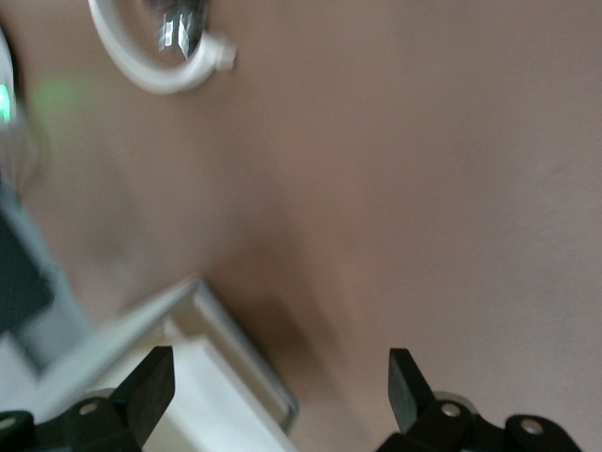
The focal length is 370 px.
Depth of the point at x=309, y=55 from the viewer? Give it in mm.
327 millimetres.
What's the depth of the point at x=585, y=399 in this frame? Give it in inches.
14.4 inches.
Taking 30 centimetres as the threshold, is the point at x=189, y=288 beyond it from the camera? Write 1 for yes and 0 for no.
1
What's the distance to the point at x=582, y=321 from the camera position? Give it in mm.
330 millimetres.
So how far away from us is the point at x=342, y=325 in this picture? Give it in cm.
47.0 centimetres.
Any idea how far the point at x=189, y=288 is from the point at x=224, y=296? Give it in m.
0.053 metres.
